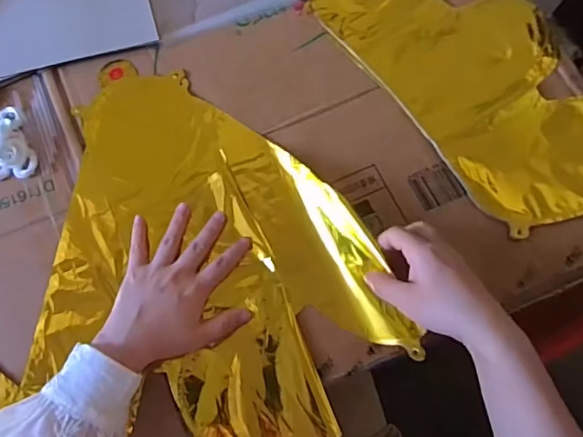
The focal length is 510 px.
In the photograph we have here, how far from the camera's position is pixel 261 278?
47.5 cm

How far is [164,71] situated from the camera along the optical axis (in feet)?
1.79

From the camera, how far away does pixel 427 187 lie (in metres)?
0.53

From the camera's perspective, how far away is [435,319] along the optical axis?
0.42 meters

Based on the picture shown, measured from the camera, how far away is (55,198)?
48.8cm

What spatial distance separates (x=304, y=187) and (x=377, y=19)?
0.22 metres

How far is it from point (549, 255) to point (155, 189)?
0.38m

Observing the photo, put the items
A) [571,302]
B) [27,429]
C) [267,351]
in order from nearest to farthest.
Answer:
[27,429] → [267,351] → [571,302]

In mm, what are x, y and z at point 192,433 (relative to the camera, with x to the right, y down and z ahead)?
(-88, 191, 432)

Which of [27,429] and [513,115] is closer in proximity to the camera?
[27,429]

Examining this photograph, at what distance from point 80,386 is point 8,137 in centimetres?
27.4

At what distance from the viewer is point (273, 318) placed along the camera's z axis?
1.524 feet

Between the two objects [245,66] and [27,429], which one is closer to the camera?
[27,429]

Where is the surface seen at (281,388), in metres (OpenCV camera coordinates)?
(-0.010, 0.151, 0.447)

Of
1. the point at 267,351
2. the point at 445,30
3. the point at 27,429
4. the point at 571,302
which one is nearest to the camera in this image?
the point at 27,429

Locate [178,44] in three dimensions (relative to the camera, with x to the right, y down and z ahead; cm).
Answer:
(-12.6, -19.1, 56.1)

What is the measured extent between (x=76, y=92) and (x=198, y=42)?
0.472 ft

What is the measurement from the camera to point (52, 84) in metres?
0.53

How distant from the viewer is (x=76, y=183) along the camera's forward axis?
0.49 m

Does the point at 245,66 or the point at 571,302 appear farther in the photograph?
the point at 571,302

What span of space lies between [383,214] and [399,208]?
0.02m

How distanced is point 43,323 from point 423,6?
51.6cm

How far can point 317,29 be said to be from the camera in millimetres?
581
